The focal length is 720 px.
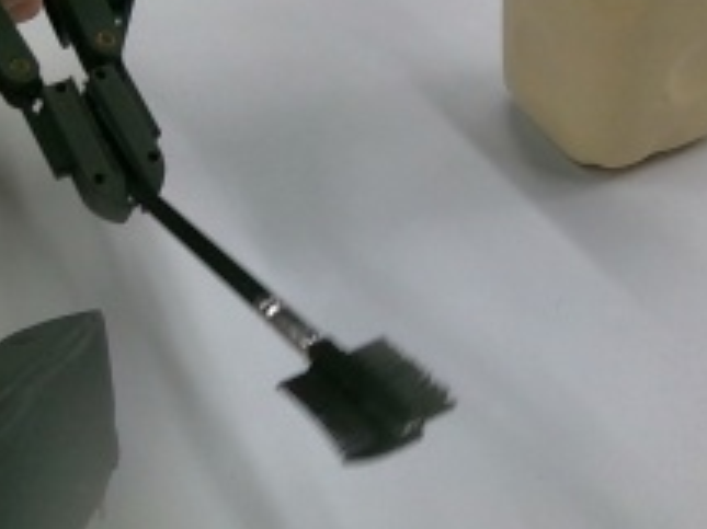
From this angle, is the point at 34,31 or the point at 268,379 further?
the point at 34,31

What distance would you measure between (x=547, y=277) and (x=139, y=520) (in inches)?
6.45

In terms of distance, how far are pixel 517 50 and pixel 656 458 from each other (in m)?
0.174

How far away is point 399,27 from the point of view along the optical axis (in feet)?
1.301

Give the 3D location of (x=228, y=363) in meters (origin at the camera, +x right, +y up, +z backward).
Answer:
(-0.045, -0.036, -0.261)

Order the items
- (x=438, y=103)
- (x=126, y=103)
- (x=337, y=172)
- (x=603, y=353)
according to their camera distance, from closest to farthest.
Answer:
(x=126, y=103) < (x=603, y=353) < (x=337, y=172) < (x=438, y=103)

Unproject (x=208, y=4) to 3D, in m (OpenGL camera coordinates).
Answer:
(-0.089, 0.160, -0.449)

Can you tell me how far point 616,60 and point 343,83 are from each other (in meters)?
0.154

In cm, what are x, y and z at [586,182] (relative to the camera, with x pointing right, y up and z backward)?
(9.6, 3.4, -29.3)

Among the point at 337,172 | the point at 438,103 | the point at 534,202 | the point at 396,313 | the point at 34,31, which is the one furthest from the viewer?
the point at 34,31

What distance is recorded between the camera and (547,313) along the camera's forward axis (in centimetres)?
25.2

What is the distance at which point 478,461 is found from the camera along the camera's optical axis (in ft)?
0.718

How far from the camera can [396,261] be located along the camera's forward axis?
28.1cm

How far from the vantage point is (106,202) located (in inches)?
7.91

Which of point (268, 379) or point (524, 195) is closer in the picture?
point (268, 379)

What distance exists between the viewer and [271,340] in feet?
0.867

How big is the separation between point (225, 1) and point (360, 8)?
91 millimetres

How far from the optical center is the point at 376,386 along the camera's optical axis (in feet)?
0.415

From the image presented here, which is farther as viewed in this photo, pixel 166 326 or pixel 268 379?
pixel 166 326

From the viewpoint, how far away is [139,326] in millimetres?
279

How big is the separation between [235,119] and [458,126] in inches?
4.43

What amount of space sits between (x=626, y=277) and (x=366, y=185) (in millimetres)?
116

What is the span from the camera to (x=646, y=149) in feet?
0.932
